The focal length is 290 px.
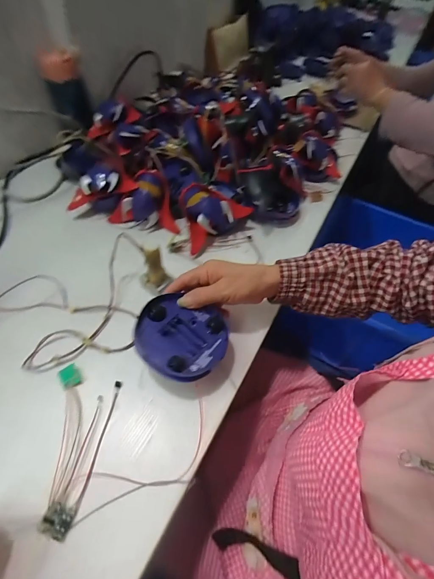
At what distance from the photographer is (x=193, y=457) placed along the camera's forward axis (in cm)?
32.4

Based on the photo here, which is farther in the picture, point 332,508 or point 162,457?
point 162,457

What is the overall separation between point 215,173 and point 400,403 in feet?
1.582

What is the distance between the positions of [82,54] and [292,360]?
740mm

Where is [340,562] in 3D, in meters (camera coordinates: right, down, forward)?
(0.084, 0.184, 0.199)

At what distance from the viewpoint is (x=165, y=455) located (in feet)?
1.067

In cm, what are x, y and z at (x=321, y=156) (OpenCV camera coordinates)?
(21.8, -27.9, 61.7)

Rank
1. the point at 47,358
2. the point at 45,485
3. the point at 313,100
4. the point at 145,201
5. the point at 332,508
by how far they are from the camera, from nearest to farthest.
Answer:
the point at 332,508, the point at 45,485, the point at 47,358, the point at 145,201, the point at 313,100

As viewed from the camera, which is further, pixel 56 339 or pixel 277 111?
pixel 277 111

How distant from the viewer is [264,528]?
359 mm

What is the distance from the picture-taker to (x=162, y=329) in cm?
35.9

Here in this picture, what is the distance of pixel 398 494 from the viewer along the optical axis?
17.7 centimetres

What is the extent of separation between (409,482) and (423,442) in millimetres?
30

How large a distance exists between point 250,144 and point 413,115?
384mm

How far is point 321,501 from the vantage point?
0.226 metres

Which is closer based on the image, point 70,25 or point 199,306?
point 199,306

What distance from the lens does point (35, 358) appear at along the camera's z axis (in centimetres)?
36.9

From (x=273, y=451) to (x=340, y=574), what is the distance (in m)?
0.217

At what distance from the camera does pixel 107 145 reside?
0.523 metres

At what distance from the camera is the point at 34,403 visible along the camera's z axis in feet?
1.144

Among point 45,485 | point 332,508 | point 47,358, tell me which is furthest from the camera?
point 47,358

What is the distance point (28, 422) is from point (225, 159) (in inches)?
19.99

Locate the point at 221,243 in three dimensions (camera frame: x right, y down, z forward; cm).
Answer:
(0.8, -7.9, 50.6)
